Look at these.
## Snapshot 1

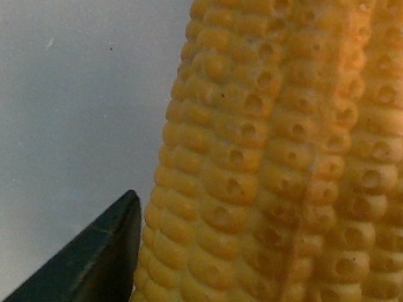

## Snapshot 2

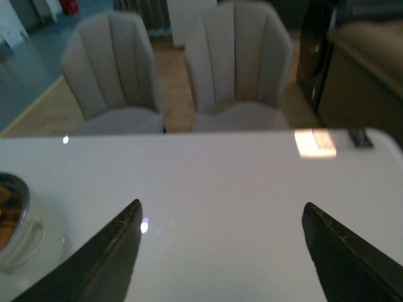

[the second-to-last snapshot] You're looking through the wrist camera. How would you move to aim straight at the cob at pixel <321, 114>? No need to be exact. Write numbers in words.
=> Right by zero centimetres / up by four centimetres
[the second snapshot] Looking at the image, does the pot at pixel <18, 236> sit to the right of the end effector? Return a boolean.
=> False
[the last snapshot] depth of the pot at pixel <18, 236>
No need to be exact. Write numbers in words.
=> Thirty-five centimetres
